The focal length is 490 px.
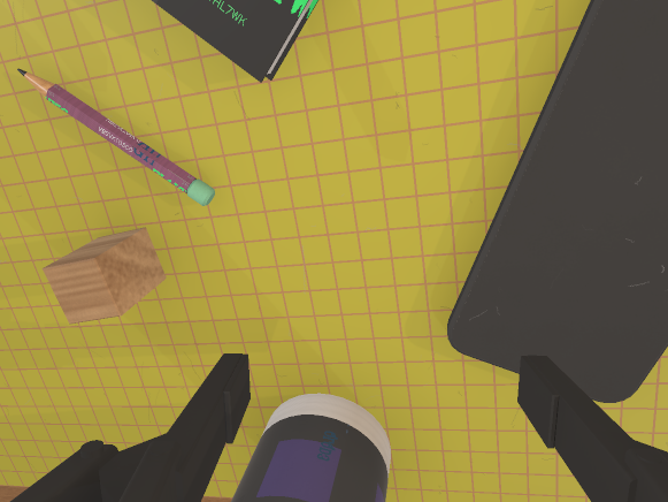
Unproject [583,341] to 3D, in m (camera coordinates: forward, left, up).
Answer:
(0.188, -0.094, -0.034)

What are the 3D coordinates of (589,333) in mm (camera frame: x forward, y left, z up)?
(186, -96, -31)

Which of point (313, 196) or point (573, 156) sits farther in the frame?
point (313, 196)

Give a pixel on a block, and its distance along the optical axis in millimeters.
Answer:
(106, 275), 189 millimeters

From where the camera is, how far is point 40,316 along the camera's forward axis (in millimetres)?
249

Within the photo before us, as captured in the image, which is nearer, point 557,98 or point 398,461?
point 557,98

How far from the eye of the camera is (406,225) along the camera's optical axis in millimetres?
193

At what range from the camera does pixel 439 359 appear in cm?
21.3

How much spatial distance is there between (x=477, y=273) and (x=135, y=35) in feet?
0.516

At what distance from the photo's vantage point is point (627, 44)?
0.150 metres

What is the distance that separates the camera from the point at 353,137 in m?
0.185

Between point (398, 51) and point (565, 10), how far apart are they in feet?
0.173

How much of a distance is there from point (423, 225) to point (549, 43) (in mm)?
74

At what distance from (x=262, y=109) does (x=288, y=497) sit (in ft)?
0.470

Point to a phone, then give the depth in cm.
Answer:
[599,204], 16.9 cm

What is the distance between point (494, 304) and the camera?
0.190 metres

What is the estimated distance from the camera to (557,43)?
0.161 m

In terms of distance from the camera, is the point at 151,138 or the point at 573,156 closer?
the point at 573,156

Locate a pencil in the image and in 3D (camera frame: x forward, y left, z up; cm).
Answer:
[122,139], at (19.5, 8.4, 4.4)

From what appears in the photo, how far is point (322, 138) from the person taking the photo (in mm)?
187
